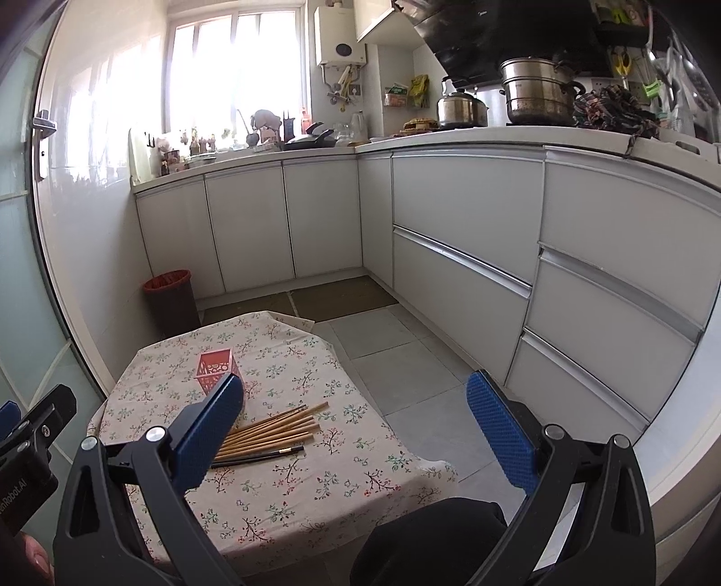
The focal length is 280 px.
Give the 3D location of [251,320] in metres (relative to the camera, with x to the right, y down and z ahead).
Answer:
(-0.308, 0.065, 0.778)

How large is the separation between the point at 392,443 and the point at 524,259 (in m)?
0.50

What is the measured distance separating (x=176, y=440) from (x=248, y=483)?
39.3 centimetres

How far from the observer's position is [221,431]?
85 mm

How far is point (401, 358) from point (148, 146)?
5.971 feet

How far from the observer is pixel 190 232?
121.2 cm

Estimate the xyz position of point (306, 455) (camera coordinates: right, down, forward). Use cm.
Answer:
(-8.2, 26.0, 40.1)

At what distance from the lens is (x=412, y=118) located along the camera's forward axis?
1.54 meters

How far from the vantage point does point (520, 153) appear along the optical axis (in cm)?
48.6

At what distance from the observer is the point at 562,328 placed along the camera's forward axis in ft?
1.62

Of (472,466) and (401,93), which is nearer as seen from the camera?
(472,466)

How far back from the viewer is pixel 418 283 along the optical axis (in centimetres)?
109.1

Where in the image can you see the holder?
(214,368)

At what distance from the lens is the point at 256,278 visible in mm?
1458

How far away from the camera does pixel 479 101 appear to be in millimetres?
851

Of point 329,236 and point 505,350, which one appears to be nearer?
point 505,350

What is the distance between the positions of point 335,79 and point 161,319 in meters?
1.87

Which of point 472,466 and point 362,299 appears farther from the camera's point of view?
point 362,299
